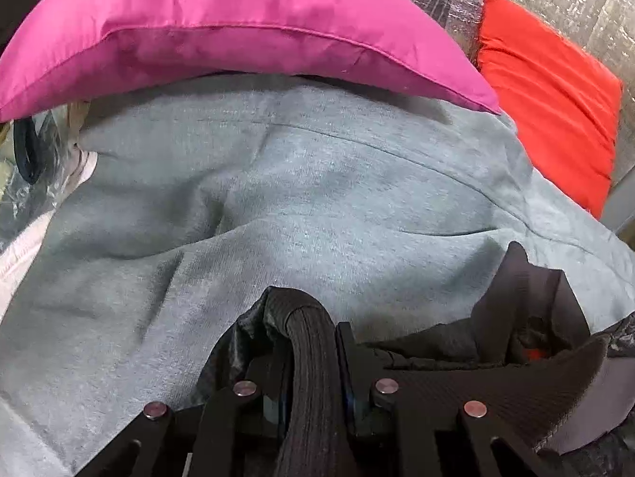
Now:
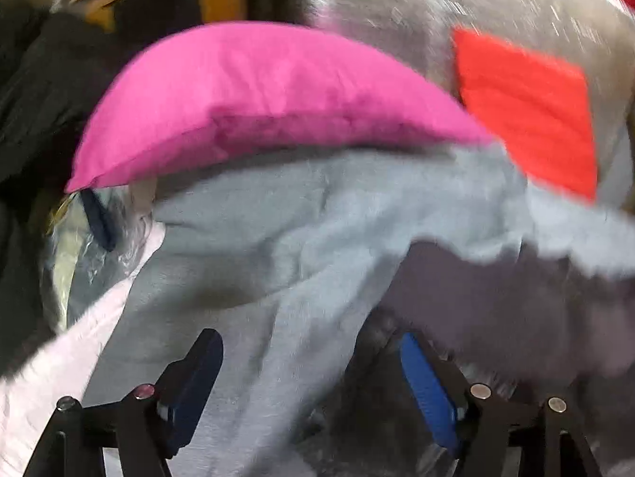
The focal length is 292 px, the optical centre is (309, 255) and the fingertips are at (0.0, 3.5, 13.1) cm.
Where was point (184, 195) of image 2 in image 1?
[113, 123]
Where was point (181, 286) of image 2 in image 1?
[96, 225]
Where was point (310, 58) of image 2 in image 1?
out of view
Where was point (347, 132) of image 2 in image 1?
[294, 56]
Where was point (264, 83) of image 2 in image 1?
out of view
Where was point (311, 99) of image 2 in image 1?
[242, 7]
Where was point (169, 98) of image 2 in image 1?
[72, 14]
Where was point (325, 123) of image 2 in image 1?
[261, 41]
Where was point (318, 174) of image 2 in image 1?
[262, 107]
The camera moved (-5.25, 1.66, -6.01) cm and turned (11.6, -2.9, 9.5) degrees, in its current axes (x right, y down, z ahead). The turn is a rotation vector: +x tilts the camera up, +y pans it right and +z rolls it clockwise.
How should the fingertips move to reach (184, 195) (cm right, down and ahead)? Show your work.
In image 1: (113, 123)
Lens distortion: too large to triangulate
Depth: about 29.5 cm
Right of the camera: about -13.7 cm
Down from the camera: about -6.6 cm
From the fingertips = (right, down, depth) - fingertips = (-13.7, -6.6, 29.5) - (0.0, 3.5, 13.1) = (-13.7, -10.1, 16.4) cm
If I closed now, would that point be between the fingertips? no
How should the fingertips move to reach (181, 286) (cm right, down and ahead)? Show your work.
In image 1: (96, 225)
Lens distortion: too large to triangulate
Depth: about 28.8 cm
Right of the camera: about -13.7 cm
Down from the camera: about 3.2 cm
From the fingertips = (right, down, depth) - fingertips = (-13.7, 3.2, 28.8) - (0.0, 3.5, 13.1) = (-13.7, -0.3, 15.7) cm
If I closed now, would that point be between the fingertips? no
